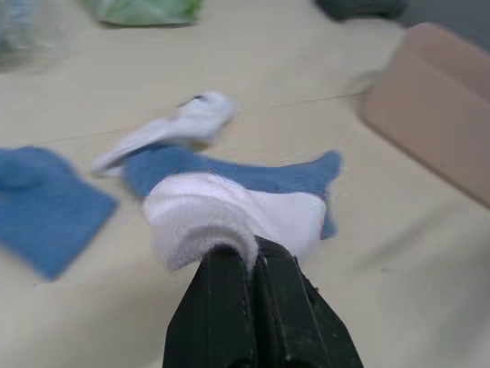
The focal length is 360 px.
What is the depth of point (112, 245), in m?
0.26
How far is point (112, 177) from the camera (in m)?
0.29
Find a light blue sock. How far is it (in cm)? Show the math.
Pixel: (154, 163)
Edges: (123, 170), (336, 176)
Span in pixels = √((336 − 123)² + (176 − 170)²) = 213 px
Real span ≈ 18.4 cm
Distance = focal length × real span / span in pixels = 360 × 18.4 / 213 = 31.1 cm
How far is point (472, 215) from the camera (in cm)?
40.6
